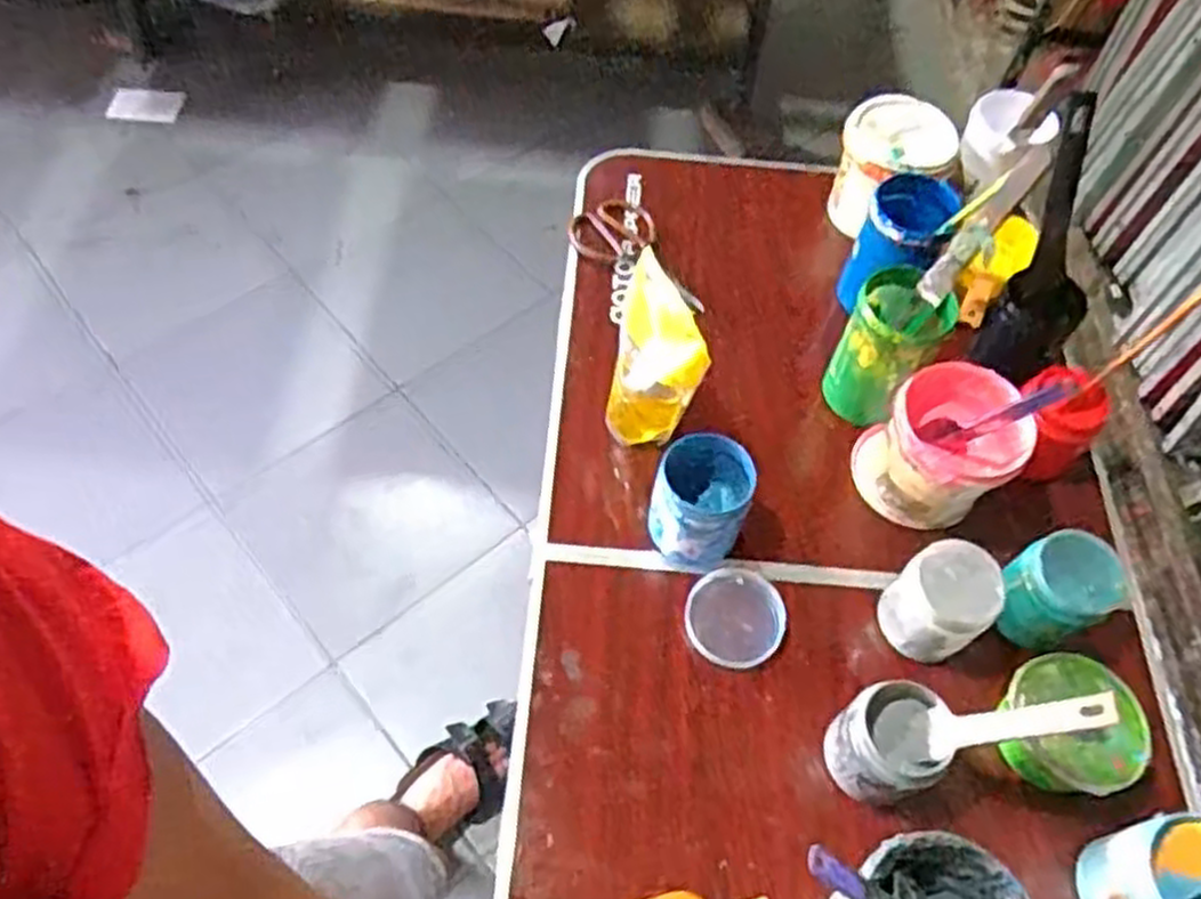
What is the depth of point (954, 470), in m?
0.825
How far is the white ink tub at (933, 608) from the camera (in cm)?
80.8
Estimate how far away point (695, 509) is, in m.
0.811
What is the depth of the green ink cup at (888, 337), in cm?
94.7
